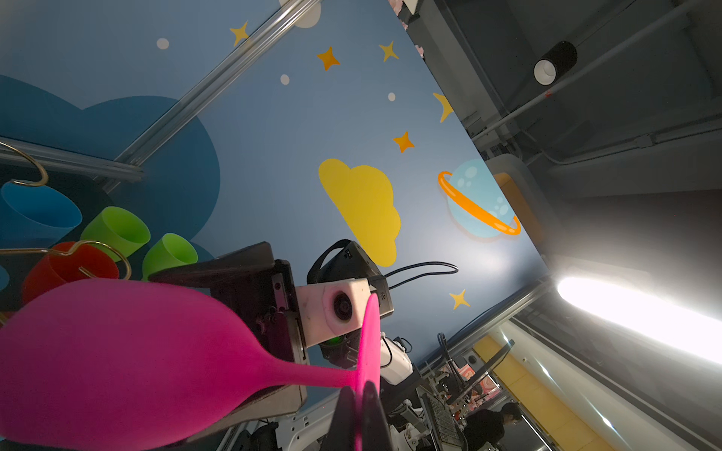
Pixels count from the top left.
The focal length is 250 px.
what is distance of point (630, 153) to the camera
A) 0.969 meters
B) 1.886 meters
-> B)
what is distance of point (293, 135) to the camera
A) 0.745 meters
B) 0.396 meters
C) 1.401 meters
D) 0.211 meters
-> A)
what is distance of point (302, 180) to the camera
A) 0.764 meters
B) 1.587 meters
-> A)
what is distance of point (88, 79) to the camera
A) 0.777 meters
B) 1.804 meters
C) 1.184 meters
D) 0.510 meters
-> D)
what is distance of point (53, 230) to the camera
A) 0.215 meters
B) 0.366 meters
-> B)
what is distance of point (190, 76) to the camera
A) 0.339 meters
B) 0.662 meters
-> B)
